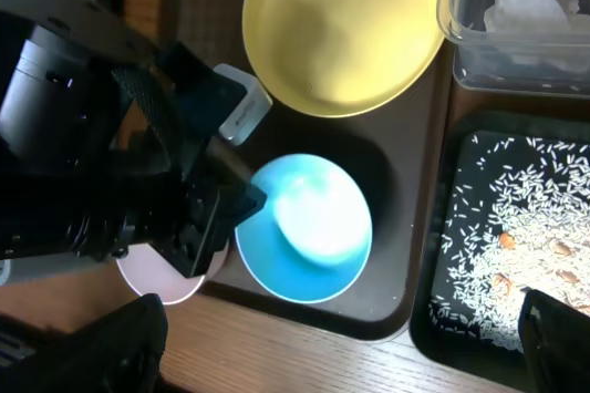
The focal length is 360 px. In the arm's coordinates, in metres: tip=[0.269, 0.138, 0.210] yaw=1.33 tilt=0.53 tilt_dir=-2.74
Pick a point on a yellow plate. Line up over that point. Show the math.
Yellow plate: at (342, 49)
Going straight down, the gripper lands at: (422, 233)
Error right in the picture: about -0.070 m
Error up in the picture: about 0.159 m
Picture right, in the arm's axes = (cos(yaw), sin(yaw)) = (cos(1.33), sin(1.33)) = (0.238, 0.971)
Picture up, in the arm's axes = (-sin(yaw), cos(yaw)) = (-0.971, 0.238)
Move = error right * picture right + error up * picture up = -0.070 * (0.238, 0.971) + 0.159 * (-0.971, 0.238) = (-0.171, -0.030) m
Goal = tip + move = (0.269, 0.138) + (-0.171, -0.030) = (0.098, 0.108) m
Length of the move = sqrt((-0.171)^2 + (-0.030)^2) = 0.174 m
Already lined up (within 0.02 m)? 0.174 >= 0.02, so no
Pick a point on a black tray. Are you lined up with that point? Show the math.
Black tray: at (465, 353)
Going straight down, the gripper lands at: (422, 233)
Error right in the picture: about 0.035 m
Error up in the picture: about -0.094 m
Picture right, in the arm's axes = (cos(yaw), sin(yaw)) = (cos(1.33), sin(1.33)) = (0.238, 0.971)
Picture up, in the arm's axes = (-sin(yaw), cos(yaw)) = (-0.971, 0.238)
Move = error right * picture right + error up * picture up = 0.035 * (0.238, 0.971) + (-0.094) * (-0.971, 0.238) = (0.100, 0.012) m
Goal = tip + move = (0.269, 0.138) + (0.100, 0.012) = (0.369, 0.150) m
Length of the move = sqrt(0.100^2 + 0.012^2) = 0.101 m
Lined up (within 0.02 m)? 0.101 >= 0.02, so no
